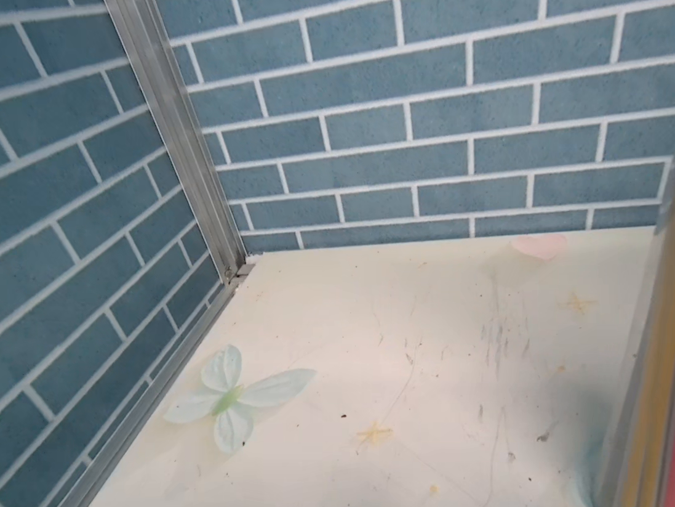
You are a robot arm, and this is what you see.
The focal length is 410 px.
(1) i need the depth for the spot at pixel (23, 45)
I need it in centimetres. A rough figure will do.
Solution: I'd estimate 36 centimetres.
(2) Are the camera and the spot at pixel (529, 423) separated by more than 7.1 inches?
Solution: yes
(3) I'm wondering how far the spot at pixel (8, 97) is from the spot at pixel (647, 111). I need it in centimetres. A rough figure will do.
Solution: About 53 centimetres.
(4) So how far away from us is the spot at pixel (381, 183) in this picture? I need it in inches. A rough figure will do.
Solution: Looks like 19 inches.
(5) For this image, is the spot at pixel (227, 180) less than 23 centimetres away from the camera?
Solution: no
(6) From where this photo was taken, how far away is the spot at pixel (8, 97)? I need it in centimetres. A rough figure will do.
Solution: The camera is 35 centimetres from the spot at pixel (8, 97).
